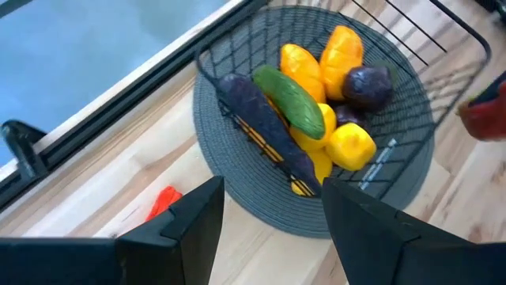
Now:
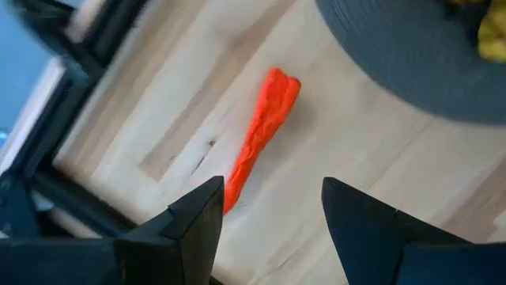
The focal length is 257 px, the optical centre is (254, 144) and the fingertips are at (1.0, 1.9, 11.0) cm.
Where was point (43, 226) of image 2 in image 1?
out of view
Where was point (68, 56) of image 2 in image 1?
[24, 160]
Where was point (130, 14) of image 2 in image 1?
[83, 142]
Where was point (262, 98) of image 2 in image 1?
[157, 204]
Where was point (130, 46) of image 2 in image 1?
[75, 160]
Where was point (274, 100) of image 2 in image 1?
[164, 206]
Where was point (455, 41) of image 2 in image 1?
[281, 181]
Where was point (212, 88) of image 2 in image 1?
[124, 195]
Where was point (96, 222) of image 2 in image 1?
out of view
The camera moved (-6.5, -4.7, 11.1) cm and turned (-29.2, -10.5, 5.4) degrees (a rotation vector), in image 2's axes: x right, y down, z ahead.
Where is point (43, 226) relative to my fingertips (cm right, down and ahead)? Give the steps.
In image 1: out of view, so can't triangulate
Estimated depth ≈ 24.0 cm
Right of the camera ≈ -20.1 cm
Down from the camera ≈ 7.7 cm
Offset = (right, down, depth) - fingertips = (-20.1, 7.7, 24.0) - (1.0, 1.9, 11.0) = (-21.1, 5.8, 13.0) cm
Would closing now pinch that exact spot? no
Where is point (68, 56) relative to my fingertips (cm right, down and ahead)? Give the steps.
In image 1: (24, 160)
Lens distortion: small
Corrected for the turn = (24, 160) rotated by (29.2, 10.5, -5.4) degrees = (81, 48)
Shift in x = 81 - 68 = 13 px
Pixels from centre = 81 - 254 = -173 px
Depth = (focal length * move right - pixels from centre * move ahead) / shift = (257 * (-6.5) - (-173) * 11.1) / 13 = (-1670.5 - (-1920.3)) / 13 = 249.8 / 13 = 19.2 cm
Right of the camera ≈ -14.1 cm
Down from the camera ≈ -6.7 cm
Offset = (right, down, depth) - fingertips = (-14.1, -6.7, 19.2) - (1.0, 1.9, 11.0) = (-15.1, -8.6, 8.2) cm
Would closing now pinch that exact spot? no
